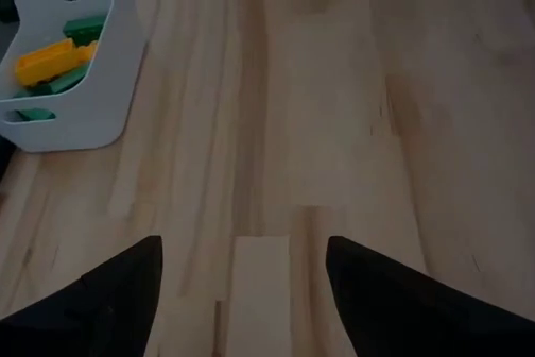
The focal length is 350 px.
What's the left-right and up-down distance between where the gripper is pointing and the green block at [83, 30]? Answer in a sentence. Translate 0.173m to the left and 0.100m up.
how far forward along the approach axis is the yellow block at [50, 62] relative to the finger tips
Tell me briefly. About 0.292m.
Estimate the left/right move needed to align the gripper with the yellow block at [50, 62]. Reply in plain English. 0.190m to the left to line up with the yellow block at [50, 62].
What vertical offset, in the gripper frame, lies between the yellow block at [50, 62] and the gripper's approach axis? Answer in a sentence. You need 0.063m up.
